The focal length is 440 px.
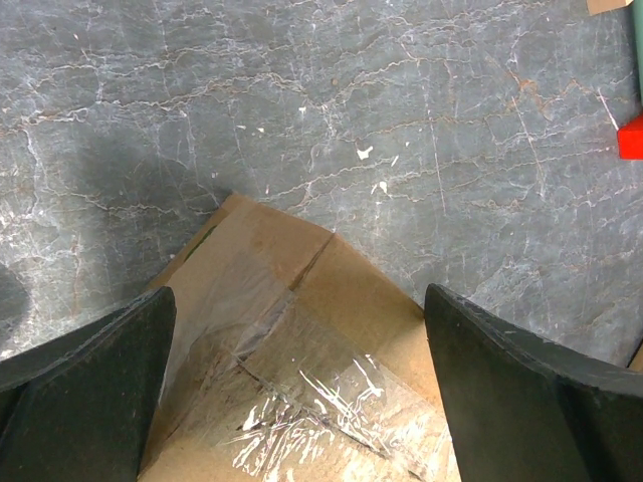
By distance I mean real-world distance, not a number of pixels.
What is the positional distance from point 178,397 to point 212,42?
16.6cm

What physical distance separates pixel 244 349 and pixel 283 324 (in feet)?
0.045

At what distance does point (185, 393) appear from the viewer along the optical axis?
12.6 cm

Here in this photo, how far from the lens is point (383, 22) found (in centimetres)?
24.7

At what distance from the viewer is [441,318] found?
0.434 feet

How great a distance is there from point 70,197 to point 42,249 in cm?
2.8

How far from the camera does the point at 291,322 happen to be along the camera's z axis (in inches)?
5.24

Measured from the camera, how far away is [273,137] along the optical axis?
0.767 ft

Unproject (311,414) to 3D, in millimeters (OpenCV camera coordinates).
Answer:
(-3, 55, 137)

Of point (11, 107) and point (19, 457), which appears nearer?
point (19, 457)

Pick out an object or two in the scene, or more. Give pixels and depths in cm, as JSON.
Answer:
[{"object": "box", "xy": [302, 341], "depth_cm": 13.5}]

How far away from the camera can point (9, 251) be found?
190mm

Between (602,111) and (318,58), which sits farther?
(602,111)

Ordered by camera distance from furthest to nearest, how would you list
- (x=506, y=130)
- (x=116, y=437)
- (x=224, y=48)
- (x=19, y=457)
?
(x=506, y=130), (x=224, y=48), (x=116, y=437), (x=19, y=457)

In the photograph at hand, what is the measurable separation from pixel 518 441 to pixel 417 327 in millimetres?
71

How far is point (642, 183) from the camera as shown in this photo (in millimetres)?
387

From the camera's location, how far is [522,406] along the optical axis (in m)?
0.085

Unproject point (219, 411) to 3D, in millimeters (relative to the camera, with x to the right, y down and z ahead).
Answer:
(-30, 49, 124)
